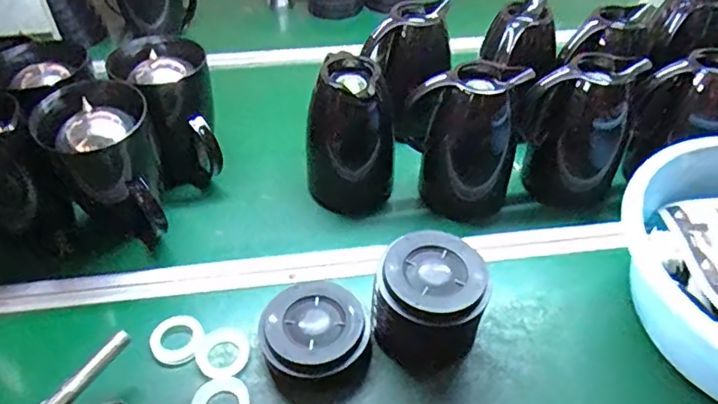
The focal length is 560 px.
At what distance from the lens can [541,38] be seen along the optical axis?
0.83 meters

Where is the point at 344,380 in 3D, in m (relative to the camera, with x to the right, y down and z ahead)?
(-0.016, 0.198, 0.623)

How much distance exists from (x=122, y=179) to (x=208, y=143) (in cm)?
12.8

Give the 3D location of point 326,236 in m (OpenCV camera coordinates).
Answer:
(-0.049, 0.051, 0.839)

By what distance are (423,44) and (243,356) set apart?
52.8 centimetres

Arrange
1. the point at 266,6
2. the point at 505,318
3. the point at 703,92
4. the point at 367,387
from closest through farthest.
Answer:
the point at 367,387, the point at 505,318, the point at 703,92, the point at 266,6

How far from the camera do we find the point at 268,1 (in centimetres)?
129.5

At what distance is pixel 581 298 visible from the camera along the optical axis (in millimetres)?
709

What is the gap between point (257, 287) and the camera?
2.331ft

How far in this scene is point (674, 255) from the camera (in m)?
0.67

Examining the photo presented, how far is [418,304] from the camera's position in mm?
579

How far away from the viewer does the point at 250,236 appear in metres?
0.81

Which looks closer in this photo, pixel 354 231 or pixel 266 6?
pixel 354 231

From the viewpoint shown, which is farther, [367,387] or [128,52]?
[128,52]

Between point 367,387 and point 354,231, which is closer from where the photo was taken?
point 367,387

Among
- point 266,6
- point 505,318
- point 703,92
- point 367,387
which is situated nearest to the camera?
point 367,387

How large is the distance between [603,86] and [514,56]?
0.14 metres

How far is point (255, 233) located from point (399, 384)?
31.5 centimetres

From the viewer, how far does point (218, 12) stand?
4.290 feet

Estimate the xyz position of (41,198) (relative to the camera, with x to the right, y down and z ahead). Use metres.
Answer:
(-0.431, -0.005, 0.762)

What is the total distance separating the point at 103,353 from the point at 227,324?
141 mm

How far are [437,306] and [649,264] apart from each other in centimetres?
26.8

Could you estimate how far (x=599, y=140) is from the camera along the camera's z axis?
76.7 centimetres
